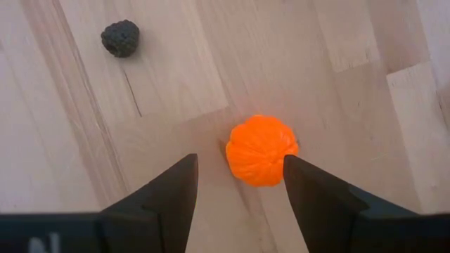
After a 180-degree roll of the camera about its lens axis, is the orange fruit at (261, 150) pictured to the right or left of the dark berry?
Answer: left
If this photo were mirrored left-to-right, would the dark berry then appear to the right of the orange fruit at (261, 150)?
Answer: yes
